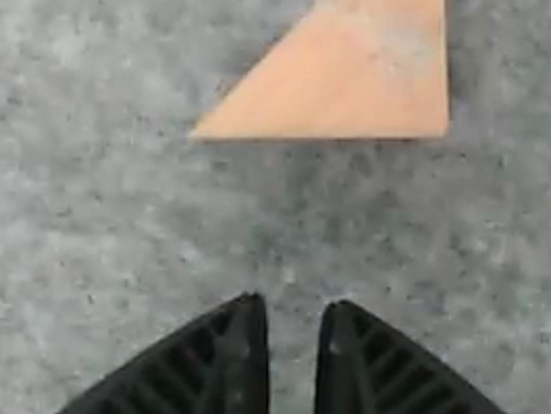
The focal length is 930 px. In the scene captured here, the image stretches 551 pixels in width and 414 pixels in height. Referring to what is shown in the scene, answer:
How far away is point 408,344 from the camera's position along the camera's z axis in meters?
0.115

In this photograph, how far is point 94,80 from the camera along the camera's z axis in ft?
0.434

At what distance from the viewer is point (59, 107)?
13.3cm

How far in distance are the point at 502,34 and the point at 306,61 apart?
31 millimetres

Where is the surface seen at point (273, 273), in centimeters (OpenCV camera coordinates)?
(0.0, 1.0, 13.6)

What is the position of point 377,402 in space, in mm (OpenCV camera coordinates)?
(12, 22, 107)

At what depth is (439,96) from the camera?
12.5 centimetres

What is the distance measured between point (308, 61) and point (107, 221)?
37 millimetres

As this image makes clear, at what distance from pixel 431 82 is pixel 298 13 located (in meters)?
0.022

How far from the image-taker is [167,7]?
13.2 centimetres

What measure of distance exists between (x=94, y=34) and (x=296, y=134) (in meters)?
0.032

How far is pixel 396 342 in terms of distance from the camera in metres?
0.116

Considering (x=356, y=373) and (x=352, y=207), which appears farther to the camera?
(x=352, y=207)

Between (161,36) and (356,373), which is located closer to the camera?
(356,373)

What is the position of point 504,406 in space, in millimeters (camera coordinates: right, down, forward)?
(35, 30, 141)

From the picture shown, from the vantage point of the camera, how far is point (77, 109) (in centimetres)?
13.3

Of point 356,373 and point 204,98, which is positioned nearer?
point 356,373

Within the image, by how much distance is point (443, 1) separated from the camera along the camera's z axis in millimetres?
125

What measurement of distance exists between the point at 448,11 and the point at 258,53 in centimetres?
2.8

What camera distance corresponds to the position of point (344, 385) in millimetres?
115

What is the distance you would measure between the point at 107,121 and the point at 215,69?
0.055 feet
